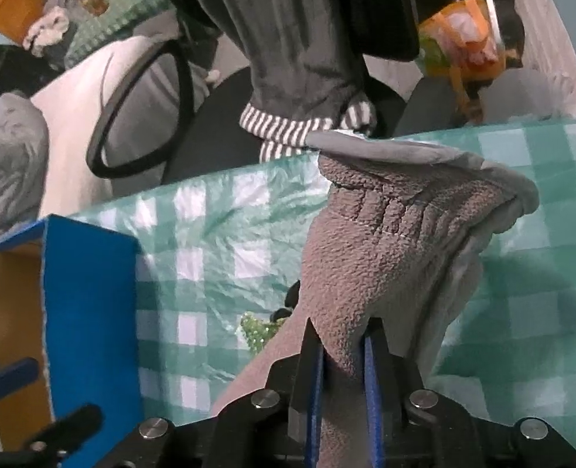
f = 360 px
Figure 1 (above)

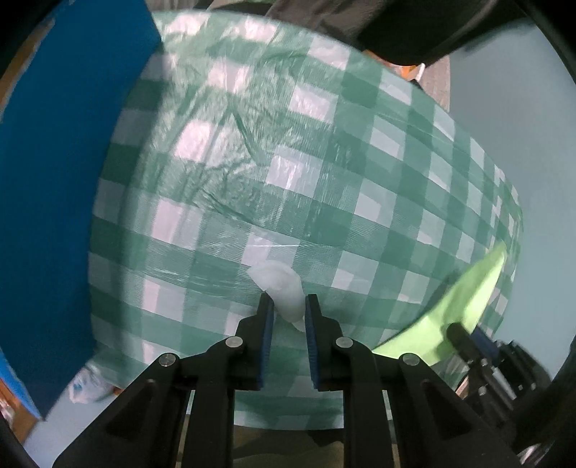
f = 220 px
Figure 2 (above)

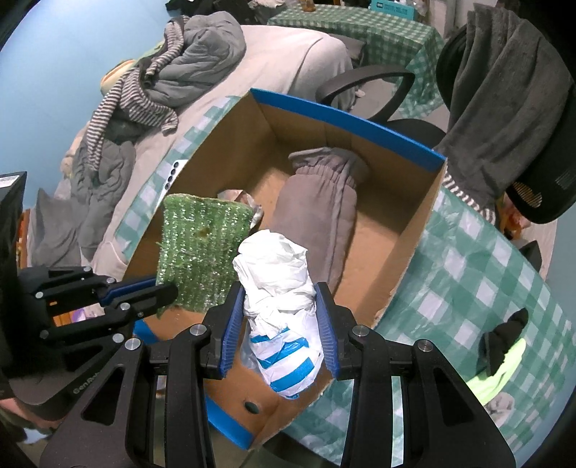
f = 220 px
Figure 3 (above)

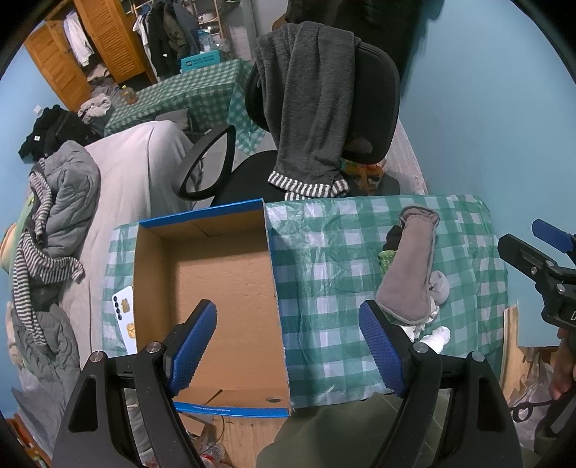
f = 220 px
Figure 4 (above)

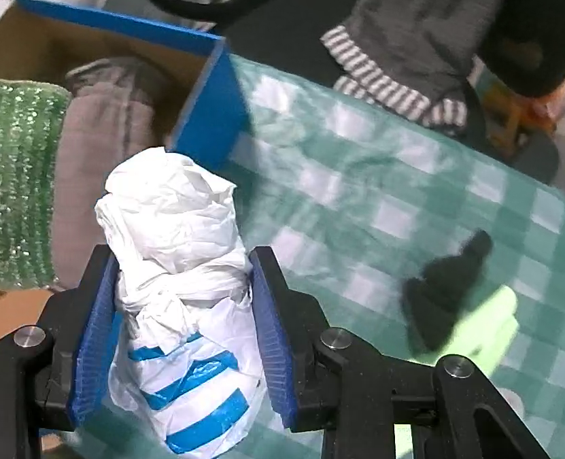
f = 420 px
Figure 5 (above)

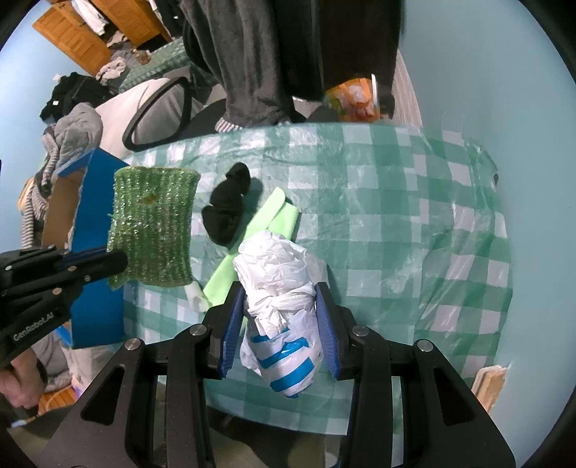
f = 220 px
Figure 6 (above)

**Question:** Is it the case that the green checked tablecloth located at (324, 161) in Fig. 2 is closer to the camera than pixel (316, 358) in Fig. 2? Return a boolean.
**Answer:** false

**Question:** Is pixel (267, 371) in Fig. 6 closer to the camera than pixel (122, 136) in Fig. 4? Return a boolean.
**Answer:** true

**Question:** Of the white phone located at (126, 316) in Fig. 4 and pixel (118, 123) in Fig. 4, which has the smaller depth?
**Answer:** white phone located at (126, 316) in Fig. 4

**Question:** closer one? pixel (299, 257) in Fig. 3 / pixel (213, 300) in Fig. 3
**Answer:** pixel (299, 257) in Fig. 3

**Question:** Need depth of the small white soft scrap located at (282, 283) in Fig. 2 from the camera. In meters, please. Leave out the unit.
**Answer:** 0.153

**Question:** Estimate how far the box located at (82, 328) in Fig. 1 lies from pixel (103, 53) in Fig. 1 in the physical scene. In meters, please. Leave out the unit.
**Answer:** 1.194

